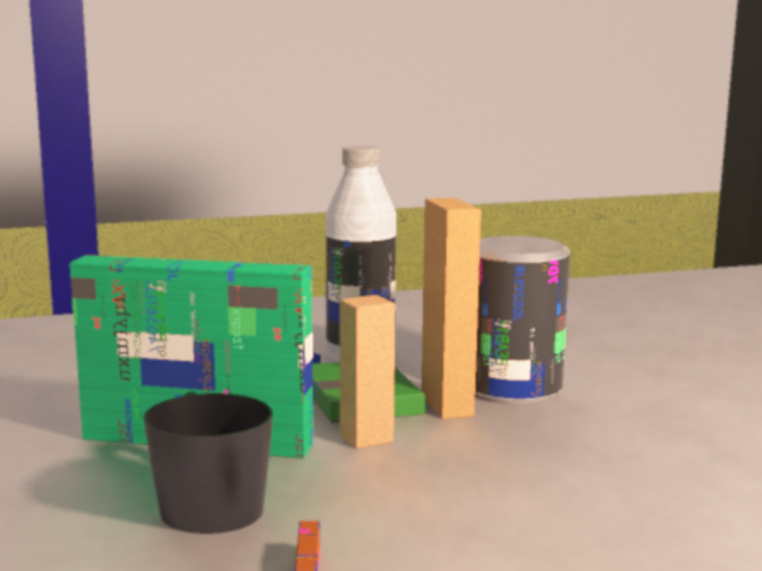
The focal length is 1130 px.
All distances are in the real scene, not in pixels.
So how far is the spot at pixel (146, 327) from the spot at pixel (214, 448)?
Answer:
0.15m
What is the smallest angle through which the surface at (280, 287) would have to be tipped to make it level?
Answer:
90°
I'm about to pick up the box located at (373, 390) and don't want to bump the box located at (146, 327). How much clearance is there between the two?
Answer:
0.02m
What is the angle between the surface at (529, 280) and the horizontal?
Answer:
90°
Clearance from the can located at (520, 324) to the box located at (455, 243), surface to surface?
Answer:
0.01m
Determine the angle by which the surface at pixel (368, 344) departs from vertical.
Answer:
0°
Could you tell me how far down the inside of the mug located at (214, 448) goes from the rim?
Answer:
0.05m
